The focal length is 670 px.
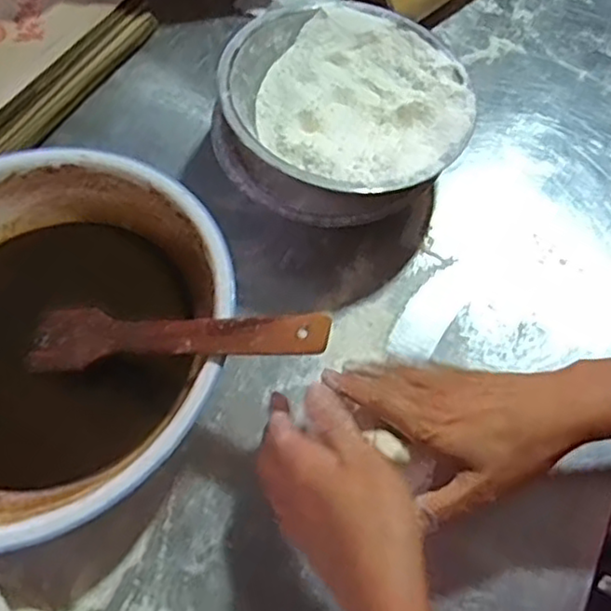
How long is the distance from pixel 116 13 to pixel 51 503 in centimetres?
41.1

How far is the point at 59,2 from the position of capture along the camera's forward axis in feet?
2.016

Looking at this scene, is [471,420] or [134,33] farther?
[134,33]

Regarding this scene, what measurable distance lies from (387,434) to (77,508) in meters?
0.185

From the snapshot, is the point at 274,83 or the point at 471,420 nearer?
the point at 471,420

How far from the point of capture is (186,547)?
49.8 cm

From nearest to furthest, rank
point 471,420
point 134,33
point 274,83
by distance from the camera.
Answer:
point 471,420, point 274,83, point 134,33

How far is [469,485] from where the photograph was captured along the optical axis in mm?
414

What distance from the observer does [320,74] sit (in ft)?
1.737

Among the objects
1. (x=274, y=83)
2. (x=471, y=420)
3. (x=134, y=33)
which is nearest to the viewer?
(x=471, y=420)

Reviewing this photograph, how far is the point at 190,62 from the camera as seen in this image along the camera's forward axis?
635mm

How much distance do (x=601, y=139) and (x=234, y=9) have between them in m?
0.381

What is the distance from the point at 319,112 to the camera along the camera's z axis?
51.8cm

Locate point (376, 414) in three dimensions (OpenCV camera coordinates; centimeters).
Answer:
(4.9, 6.7, 44.8)

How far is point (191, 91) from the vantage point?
61.8 centimetres

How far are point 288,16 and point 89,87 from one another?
0.672 feet

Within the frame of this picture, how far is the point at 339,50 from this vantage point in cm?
53.5

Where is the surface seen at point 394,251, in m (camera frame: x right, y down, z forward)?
(0.076, -0.047, 0.559)

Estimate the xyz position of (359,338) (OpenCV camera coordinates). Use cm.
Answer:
(4.5, 2.3, 52.9)

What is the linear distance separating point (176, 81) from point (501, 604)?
0.505 meters

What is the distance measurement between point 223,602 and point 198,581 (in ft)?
0.068

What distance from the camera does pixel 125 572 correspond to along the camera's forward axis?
19.59 inches
